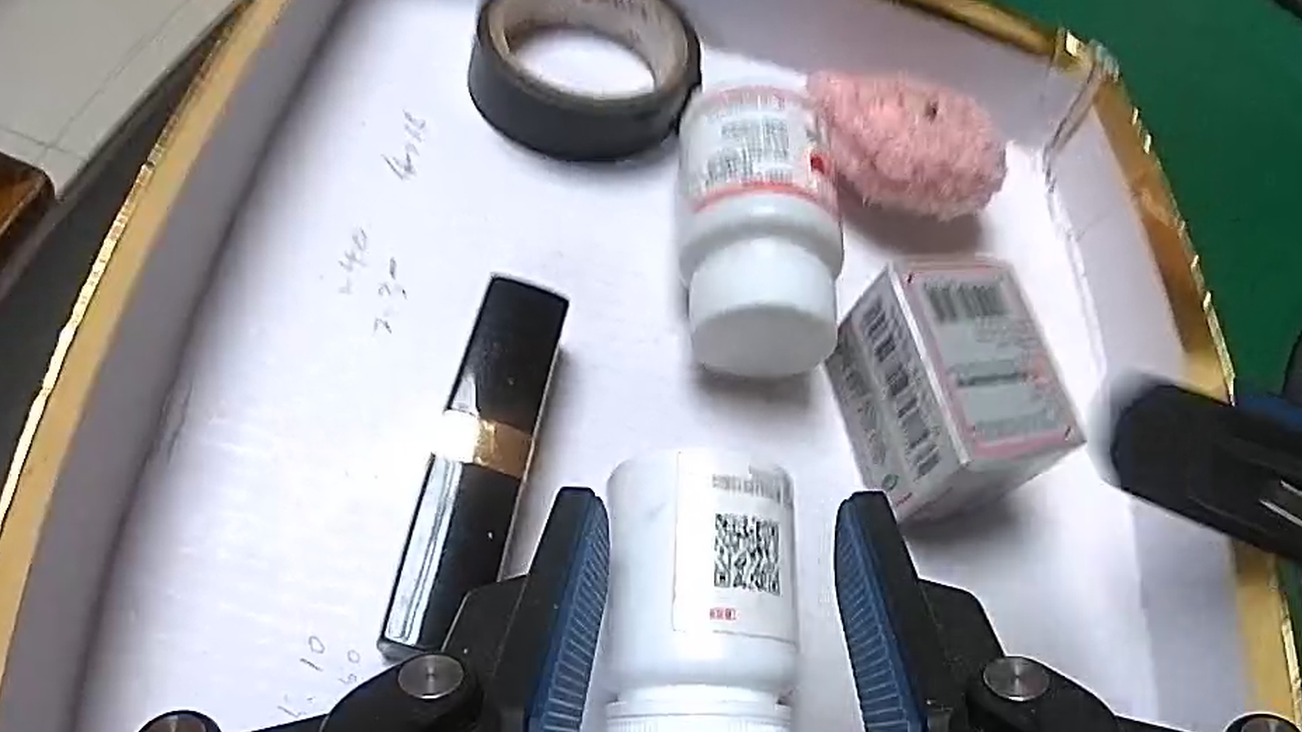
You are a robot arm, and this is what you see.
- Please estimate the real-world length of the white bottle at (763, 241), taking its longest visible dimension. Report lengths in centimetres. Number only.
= 6.3
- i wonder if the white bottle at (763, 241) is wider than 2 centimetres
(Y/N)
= Y
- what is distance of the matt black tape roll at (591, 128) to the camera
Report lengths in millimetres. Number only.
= 196
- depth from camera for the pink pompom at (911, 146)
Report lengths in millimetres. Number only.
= 205
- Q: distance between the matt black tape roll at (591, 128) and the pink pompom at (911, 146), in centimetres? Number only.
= 7.7
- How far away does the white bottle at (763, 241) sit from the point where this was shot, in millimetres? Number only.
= 168
